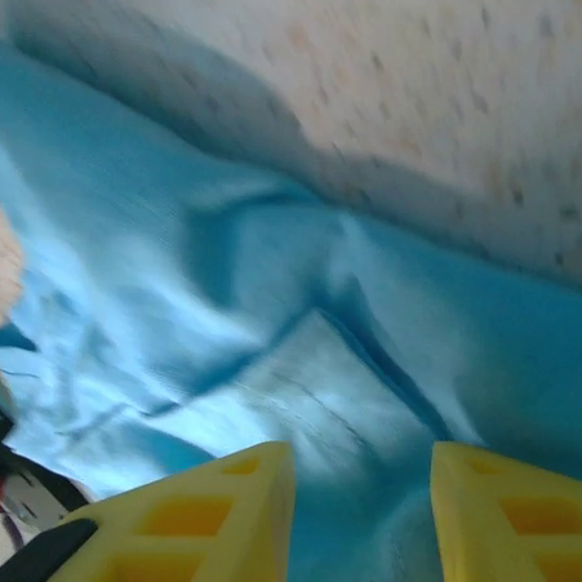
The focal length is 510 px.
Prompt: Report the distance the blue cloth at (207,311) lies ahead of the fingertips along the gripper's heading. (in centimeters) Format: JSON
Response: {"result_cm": 1.9}

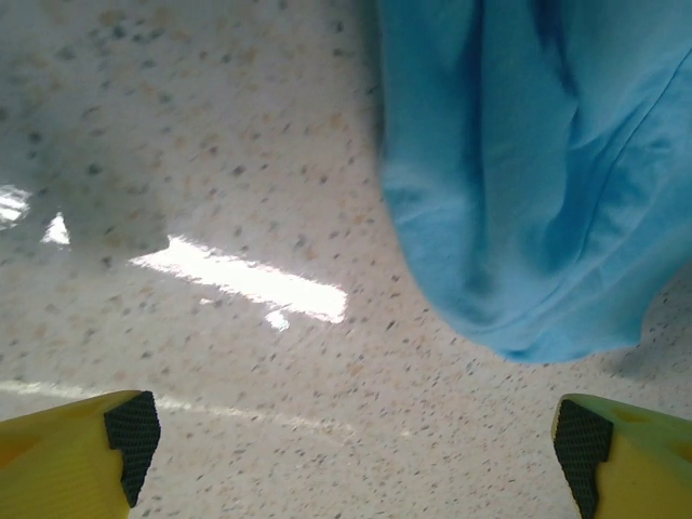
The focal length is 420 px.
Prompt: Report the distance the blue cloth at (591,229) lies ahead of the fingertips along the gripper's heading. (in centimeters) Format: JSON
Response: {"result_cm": 6.2}

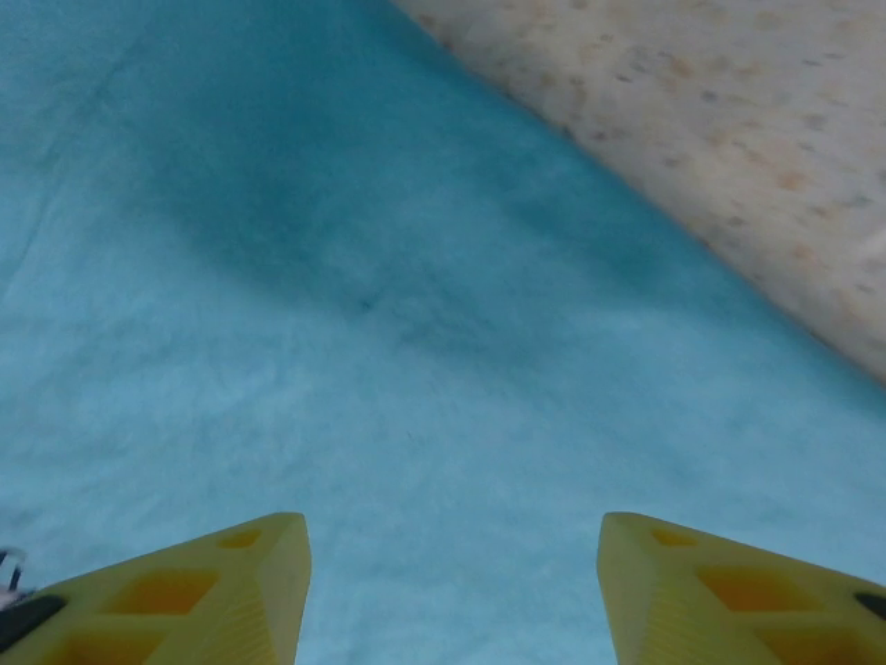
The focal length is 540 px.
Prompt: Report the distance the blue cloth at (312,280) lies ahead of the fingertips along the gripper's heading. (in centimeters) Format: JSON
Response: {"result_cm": 6.1}

